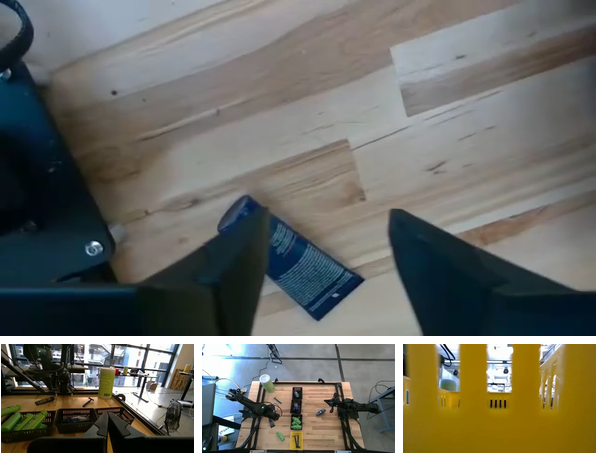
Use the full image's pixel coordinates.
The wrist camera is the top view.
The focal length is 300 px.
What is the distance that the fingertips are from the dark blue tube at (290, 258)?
approximately 0.11 meters
